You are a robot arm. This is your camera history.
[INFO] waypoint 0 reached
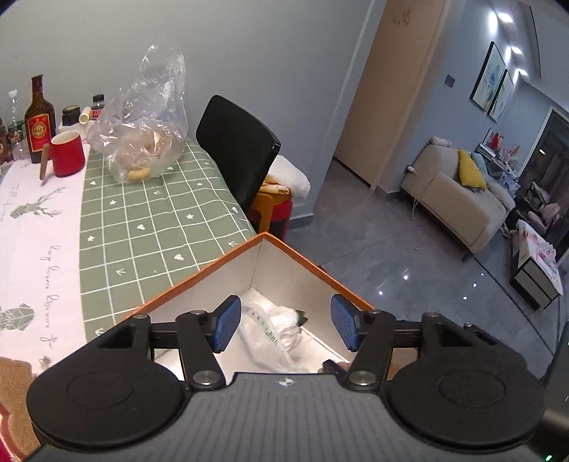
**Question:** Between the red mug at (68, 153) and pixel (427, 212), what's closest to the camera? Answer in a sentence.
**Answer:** The red mug at (68, 153) sits closer.

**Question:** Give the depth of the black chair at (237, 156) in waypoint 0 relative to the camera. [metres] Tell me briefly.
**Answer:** Estimated at 0.6 meters.

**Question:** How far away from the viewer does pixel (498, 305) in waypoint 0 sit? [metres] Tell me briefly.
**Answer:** Estimated at 1.7 meters.

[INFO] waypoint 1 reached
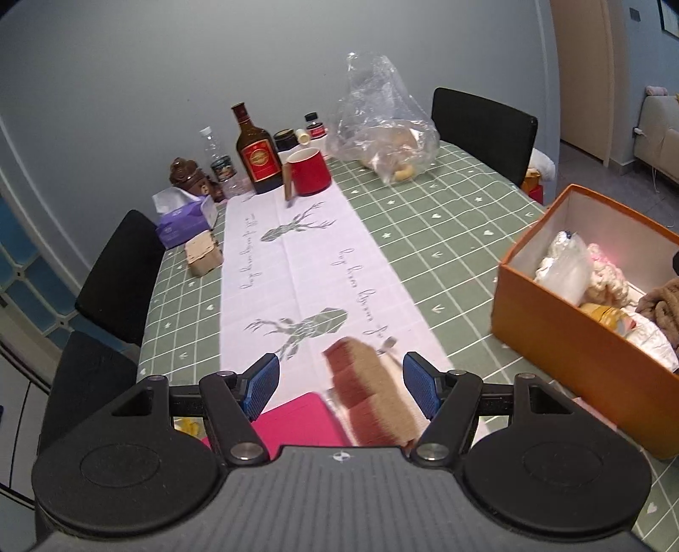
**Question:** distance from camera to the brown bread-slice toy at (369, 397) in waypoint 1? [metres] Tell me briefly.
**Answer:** Roughly 0.3 meters from the viewpoint.

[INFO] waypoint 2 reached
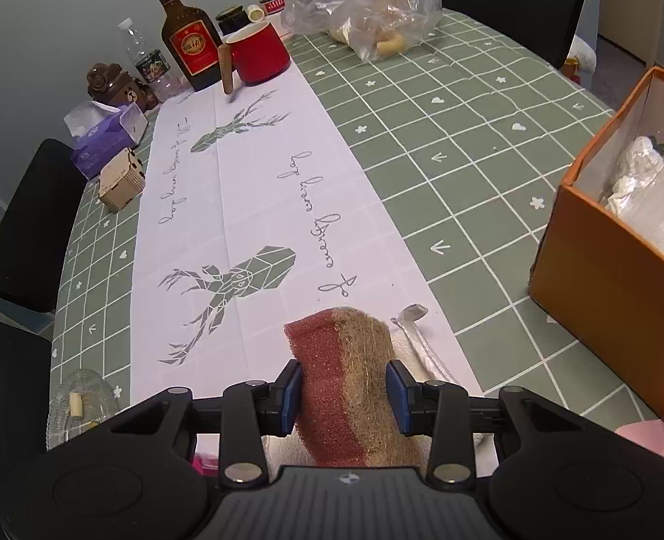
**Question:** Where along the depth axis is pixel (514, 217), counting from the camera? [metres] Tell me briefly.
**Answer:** Depth: 0.3 meters.

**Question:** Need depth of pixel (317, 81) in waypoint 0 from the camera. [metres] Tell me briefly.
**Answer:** About 1.1 meters from the camera.

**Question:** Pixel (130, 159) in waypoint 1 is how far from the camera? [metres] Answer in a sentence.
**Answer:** The depth is 0.8 meters.

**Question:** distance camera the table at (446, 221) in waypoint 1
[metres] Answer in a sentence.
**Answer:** I'd estimate 0.5 meters.

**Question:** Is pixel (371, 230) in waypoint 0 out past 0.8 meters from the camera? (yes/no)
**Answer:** yes

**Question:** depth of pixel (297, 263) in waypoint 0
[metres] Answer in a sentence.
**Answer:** It's roughly 0.3 meters from the lens.

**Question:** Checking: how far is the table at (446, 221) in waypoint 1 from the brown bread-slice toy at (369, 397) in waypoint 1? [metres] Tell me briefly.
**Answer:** approx 0.4 meters

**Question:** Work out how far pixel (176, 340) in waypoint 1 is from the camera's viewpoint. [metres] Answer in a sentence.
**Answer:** Its depth is about 0.5 meters.

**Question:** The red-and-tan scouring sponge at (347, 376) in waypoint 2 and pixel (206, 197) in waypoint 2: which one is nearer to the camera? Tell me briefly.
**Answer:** The red-and-tan scouring sponge at (347, 376) in waypoint 2.

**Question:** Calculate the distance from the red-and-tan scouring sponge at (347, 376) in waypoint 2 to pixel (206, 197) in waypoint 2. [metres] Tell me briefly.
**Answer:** roughly 0.3 meters

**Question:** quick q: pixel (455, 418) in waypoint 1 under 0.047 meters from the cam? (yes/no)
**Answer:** no

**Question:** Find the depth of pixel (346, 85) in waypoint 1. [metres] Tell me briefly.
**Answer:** 0.8 meters from the camera.

